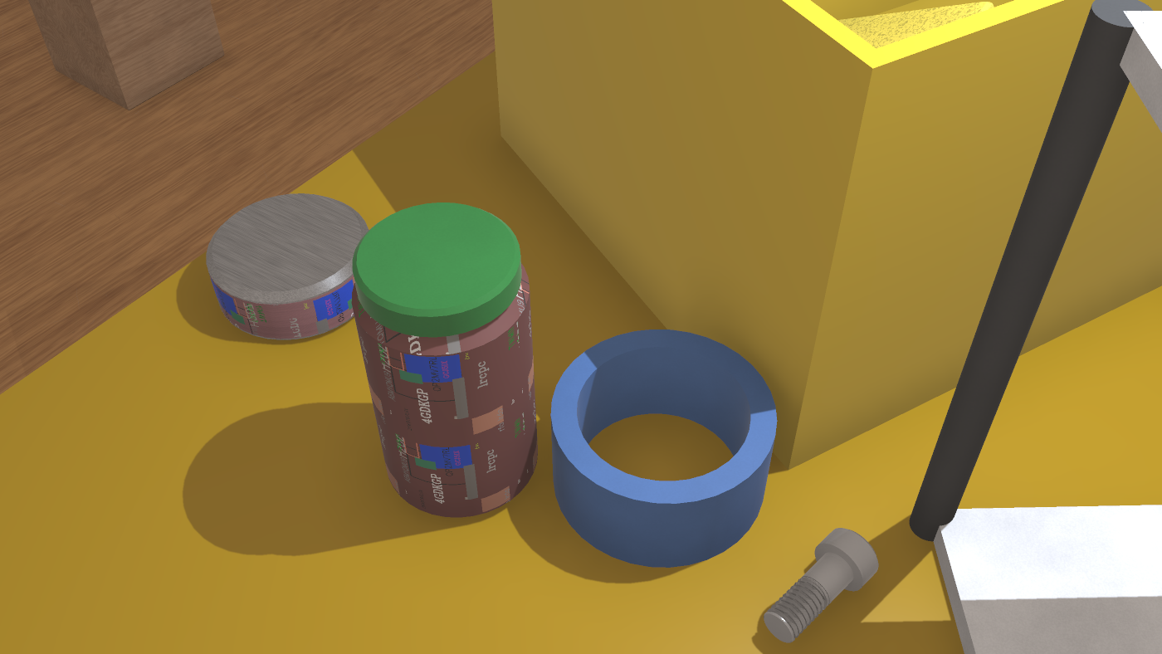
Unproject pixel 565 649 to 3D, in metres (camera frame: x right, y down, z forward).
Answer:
(-0.006, 0.133, 0.472)

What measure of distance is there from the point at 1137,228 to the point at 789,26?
10.05 inches

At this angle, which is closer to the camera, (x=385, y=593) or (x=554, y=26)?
(x=385, y=593)

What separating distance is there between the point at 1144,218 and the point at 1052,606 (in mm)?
204

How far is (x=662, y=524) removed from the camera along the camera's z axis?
47.5 centimetres

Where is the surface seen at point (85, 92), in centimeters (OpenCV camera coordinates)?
(-94.8, -44.8, 217.8)

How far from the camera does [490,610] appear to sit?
0.485 m

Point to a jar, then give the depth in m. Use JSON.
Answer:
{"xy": [448, 356], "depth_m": 0.434}

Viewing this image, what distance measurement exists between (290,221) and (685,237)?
0.215 m

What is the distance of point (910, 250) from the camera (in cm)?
46.3

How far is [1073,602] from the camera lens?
1.549ft

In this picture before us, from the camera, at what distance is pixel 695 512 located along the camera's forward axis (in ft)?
1.545

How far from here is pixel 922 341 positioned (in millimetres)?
520

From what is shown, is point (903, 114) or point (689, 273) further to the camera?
point (689, 273)

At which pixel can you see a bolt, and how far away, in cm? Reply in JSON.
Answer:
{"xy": [822, 583], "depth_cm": 47.0}

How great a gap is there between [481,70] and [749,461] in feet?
1.288

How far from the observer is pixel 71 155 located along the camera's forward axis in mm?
2042

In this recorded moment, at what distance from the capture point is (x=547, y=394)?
0.568 metres

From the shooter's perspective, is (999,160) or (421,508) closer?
(999,160)
